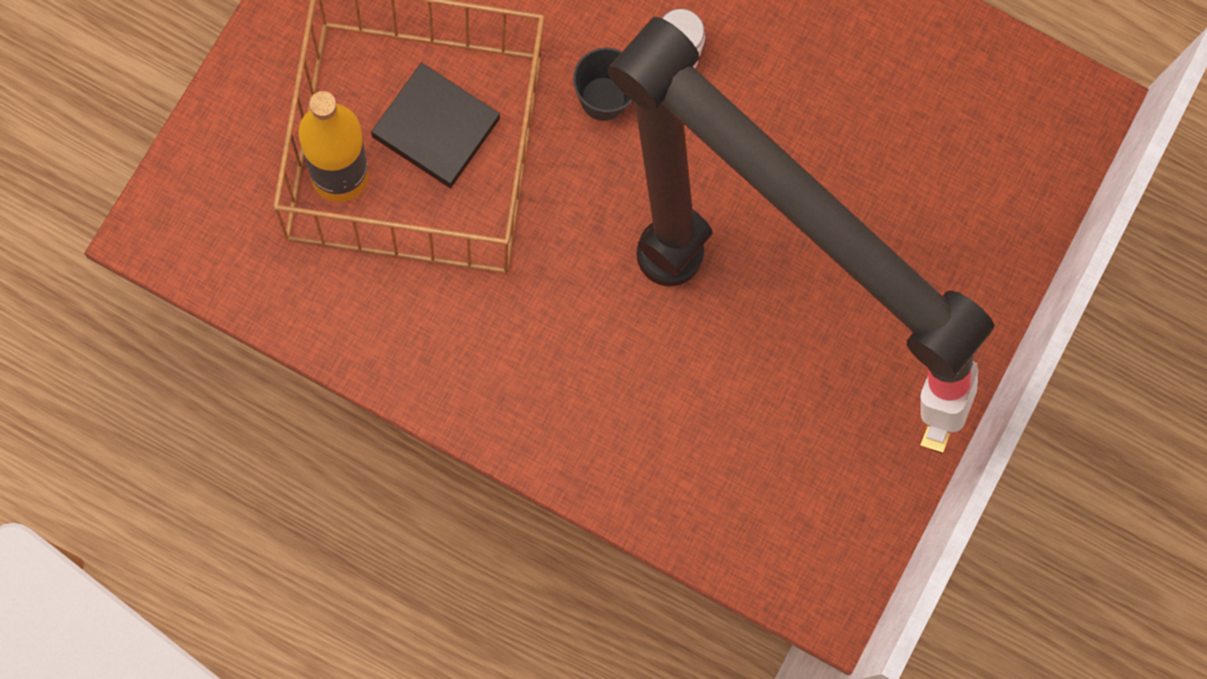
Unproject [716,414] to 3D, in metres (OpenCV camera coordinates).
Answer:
(0.147, 0.098, 2.700)

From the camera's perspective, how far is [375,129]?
8.934 feet

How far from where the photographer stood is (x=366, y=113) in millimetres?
2755

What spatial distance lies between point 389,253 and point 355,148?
0.202m

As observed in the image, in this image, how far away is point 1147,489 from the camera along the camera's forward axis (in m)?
3.545

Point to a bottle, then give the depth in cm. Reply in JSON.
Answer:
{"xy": [334, 149], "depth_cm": 252.8}

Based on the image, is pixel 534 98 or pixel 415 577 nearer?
pixel 534 98

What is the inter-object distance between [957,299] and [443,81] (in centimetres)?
82.7

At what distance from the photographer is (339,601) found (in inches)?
134.97

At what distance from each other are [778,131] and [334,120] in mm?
635

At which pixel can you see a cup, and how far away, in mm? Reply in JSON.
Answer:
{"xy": [599, 85], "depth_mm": 2777}

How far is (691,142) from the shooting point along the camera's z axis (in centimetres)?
277.2

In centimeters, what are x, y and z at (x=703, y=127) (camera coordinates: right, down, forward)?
(10.4, -22.1, 216.3)

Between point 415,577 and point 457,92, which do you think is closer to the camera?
point 457,92

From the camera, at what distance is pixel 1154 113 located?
266.1cm

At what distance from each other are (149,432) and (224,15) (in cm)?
74.2

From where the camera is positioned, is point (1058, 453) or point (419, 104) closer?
point (419, 104)

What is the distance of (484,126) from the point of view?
273.2 cm

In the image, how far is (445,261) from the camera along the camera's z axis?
2.712 meters
